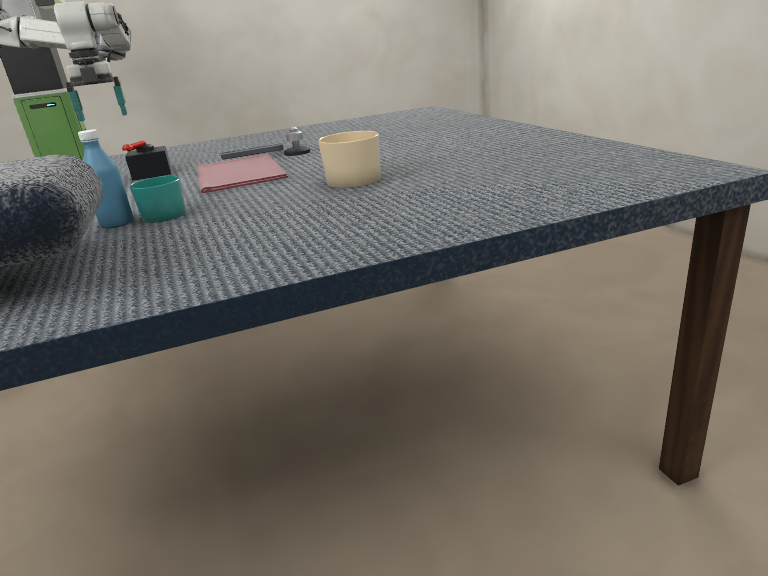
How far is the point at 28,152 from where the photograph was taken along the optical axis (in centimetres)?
319.4

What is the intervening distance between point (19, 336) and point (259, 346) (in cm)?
137.4

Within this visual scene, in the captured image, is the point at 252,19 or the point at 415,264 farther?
the point at 252,19

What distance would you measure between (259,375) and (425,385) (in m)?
0.574

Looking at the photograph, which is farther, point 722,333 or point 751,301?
point 751,301

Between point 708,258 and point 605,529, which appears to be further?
point 605,529

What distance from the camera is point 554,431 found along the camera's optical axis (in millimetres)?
1450

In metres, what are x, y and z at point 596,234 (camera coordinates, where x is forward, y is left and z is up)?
(0.860, -0.337, 0.085)

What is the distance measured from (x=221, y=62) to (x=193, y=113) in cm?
36.0

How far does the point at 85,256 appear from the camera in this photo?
2.985ft

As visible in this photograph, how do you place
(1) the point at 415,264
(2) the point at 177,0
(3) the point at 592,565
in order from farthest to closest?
(2) the point at 177,0 > (3) the point at 592,565 > (1) the point at 415,264

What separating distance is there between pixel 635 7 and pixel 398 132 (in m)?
1.648

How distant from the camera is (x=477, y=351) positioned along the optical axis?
6.038 feet

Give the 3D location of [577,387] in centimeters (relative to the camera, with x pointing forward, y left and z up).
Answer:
(160.9, -57.5, -29.6)

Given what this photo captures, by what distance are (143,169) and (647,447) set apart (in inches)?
58.63

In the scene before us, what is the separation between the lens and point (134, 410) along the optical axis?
68.28 inches

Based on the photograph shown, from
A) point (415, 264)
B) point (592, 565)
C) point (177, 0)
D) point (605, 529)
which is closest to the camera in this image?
point (415, 264)

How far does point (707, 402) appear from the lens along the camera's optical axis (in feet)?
3.812

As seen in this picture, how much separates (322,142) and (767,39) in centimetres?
190.6

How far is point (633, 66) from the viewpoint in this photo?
264.6 cm

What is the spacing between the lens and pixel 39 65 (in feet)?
6.618

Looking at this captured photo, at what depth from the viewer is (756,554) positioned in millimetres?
1075

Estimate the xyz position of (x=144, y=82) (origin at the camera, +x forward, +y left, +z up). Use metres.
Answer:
(3.259, 1.441, 1.237)
